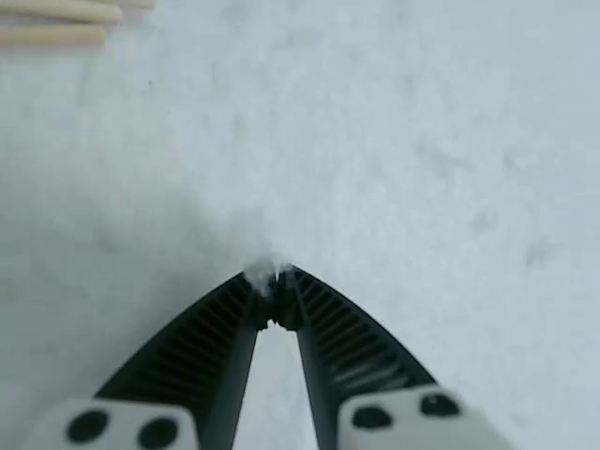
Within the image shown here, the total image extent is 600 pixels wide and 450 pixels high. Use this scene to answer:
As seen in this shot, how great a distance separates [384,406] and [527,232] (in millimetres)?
120

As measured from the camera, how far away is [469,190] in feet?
0.53

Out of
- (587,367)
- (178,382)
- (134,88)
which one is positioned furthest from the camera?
(587,367)

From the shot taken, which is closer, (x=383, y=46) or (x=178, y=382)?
(x=178, y=382)

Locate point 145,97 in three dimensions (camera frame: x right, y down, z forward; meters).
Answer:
(-0.045, -0.036, 0.129)

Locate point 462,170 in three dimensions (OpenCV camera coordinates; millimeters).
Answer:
(63, -18, 161)

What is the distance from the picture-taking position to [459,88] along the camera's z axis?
161 mm

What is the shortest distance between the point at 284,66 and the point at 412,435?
0.374 feet

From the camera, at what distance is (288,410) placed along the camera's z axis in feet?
0.46

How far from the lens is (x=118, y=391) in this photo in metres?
0.09

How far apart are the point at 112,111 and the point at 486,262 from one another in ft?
0.46

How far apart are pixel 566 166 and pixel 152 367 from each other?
0.17 meters

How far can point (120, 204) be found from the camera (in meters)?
0.13

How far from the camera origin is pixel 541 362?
0.551 feet

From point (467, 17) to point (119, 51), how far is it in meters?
0.13

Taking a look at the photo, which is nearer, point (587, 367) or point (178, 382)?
point (178, 382)

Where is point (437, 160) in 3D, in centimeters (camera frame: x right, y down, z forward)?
(5.3, -2.1, 15.8)

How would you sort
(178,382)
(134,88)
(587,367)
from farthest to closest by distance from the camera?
(587,367), (134,88), (178,382)

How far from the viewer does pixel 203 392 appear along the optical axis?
0.282ft

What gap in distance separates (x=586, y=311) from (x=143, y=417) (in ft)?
0.58

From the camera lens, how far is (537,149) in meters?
0.17

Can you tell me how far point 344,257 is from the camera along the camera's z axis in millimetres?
145
